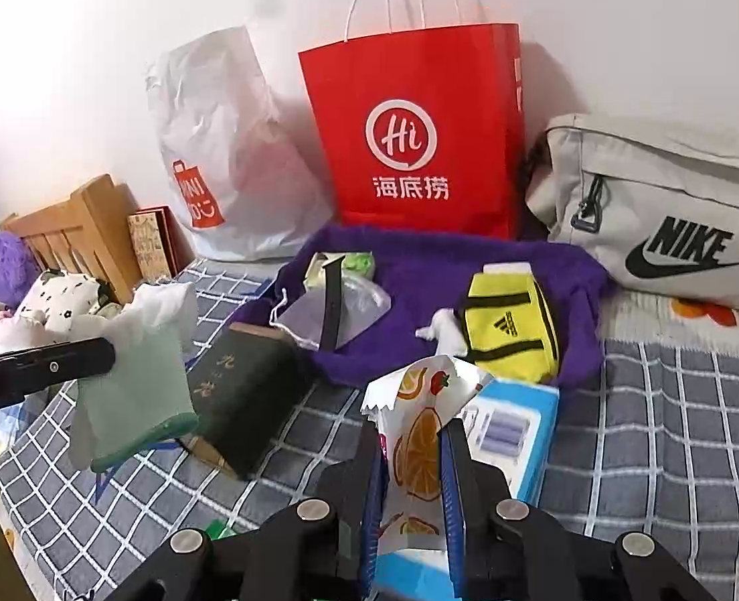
Operator: what is distance between the point at (535, 294) and the blue box at (512, 426)
(in millimeters) Return JSON.
Robot: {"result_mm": 145}
Operator: I'm trying to figure out if the point at (506, 400) or the point at (535, 294) is closer to the camera. Which? Return JSON.
Robot: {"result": "point at (506, 400)"}
Operator: How far away from the viewer does the blue box at (512, 426) sit, in millimeters? Return JSON.
Robot: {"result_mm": 235}
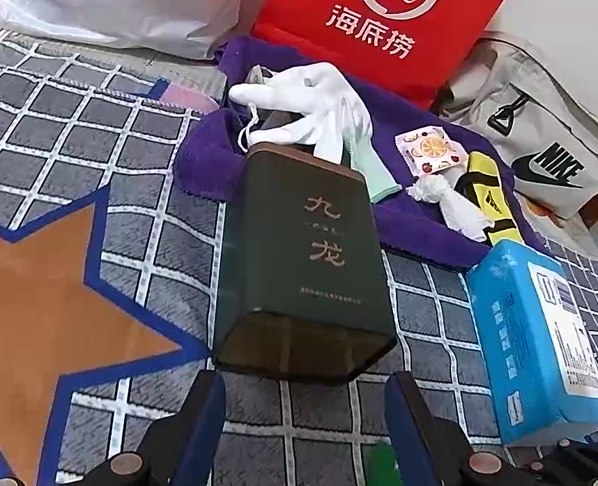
Operator: what is distance between the point at (109, 296) and the dark tin at (305, 263)
(in millimeters) Return JSON.
Robot: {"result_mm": 104}
Operator: I'm trying to figure out if the dark tin at (305, 263) or the point at (472, 372) is closer to the camera. Which? Return JSON.
Robot: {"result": "dark tin at (305, 263)"}
Operator: How far away from the viewer does the point at (577, 377) sit, in millimeters? Return JSON.
Robot: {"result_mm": 249}
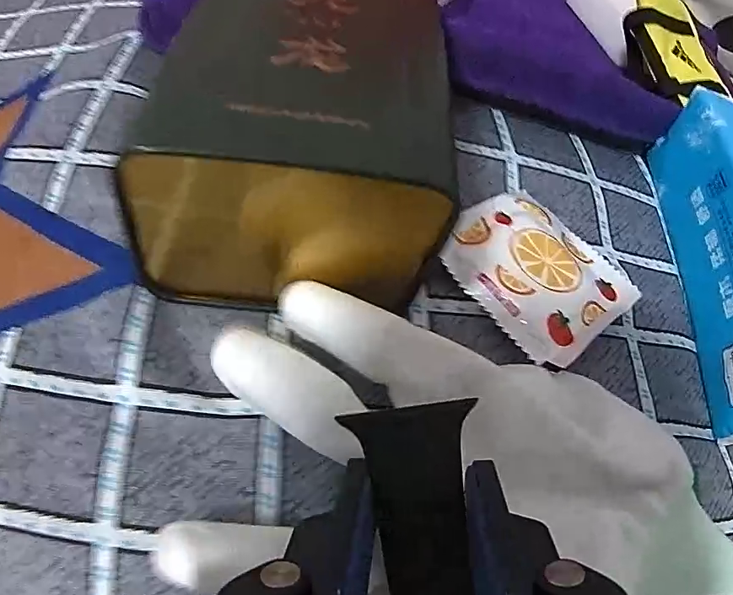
Operator: what is distance between the point at (473, 99) and the glove at (563, 432)
(in millimeters) Return JSON.
Robot: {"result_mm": 162}
Operator: I'm trying to figure out if the glove at (563, 432) or the point at (544, 252) is closer to the camera. Which? Return JSON.
Robot: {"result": "glove at (563, 432)"}
Operator: How far away from the viewer does the point at (536, 381) sit, in millimeters? Return JSON.
Robot: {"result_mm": 138}
